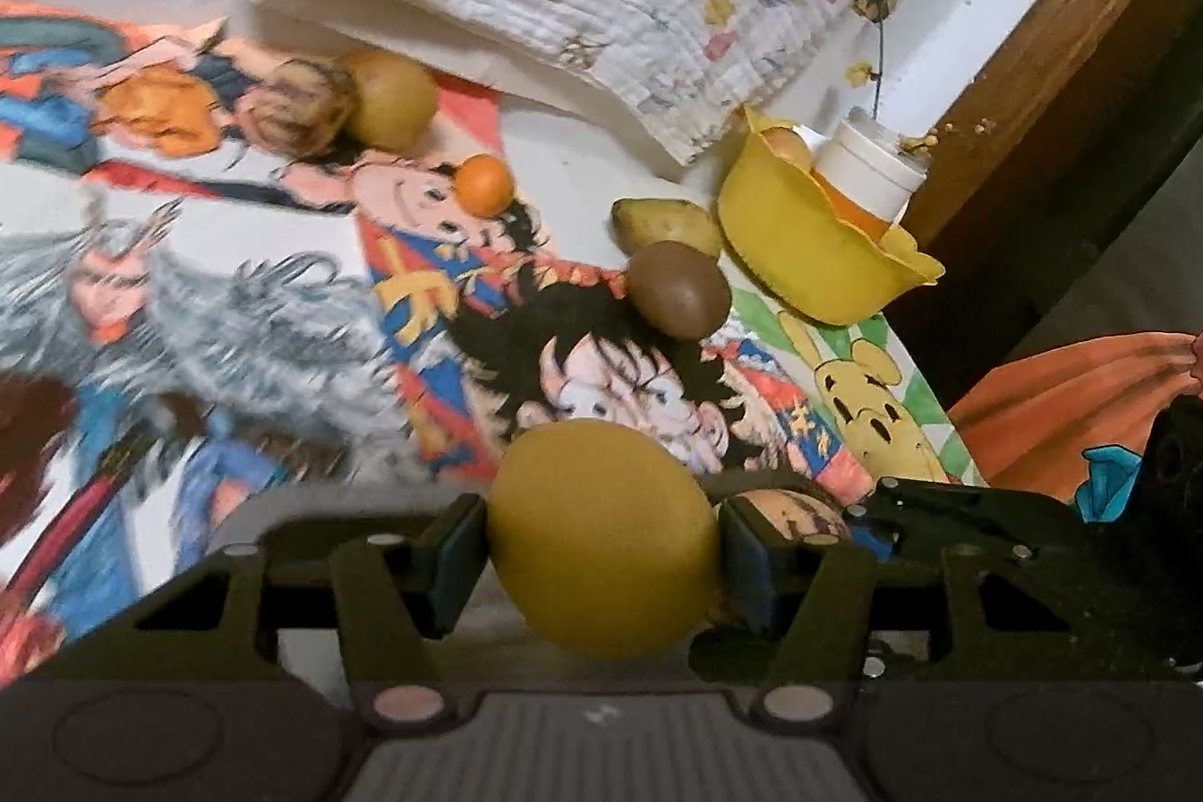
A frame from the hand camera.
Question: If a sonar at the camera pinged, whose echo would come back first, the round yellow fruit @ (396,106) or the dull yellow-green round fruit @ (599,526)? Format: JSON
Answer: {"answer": "the dull yellow-green round fruit"}

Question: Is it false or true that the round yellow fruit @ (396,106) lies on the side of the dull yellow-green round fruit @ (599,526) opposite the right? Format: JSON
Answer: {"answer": "true"}

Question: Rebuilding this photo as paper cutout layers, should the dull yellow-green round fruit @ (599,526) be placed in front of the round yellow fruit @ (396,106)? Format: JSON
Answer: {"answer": "yes"}

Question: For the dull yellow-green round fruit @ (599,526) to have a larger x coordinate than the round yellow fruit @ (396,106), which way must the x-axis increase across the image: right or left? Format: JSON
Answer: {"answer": "right"}

